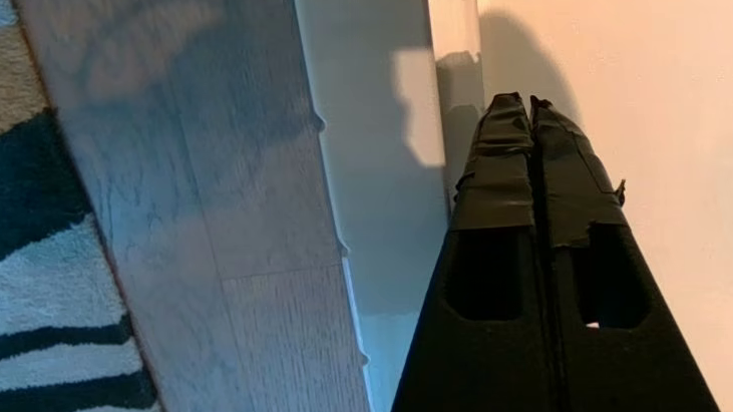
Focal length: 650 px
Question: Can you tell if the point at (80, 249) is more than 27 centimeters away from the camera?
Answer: Yes

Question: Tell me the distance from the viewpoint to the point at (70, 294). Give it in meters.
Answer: Approximately 0.602 meters

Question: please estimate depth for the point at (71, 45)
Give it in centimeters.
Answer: Approximately 51.4 centimeters

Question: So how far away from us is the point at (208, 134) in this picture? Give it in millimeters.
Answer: Approximately 543 millimeters

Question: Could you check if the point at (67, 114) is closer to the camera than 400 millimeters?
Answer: No

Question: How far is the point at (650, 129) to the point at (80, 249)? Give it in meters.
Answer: Approximately 0.494 meters

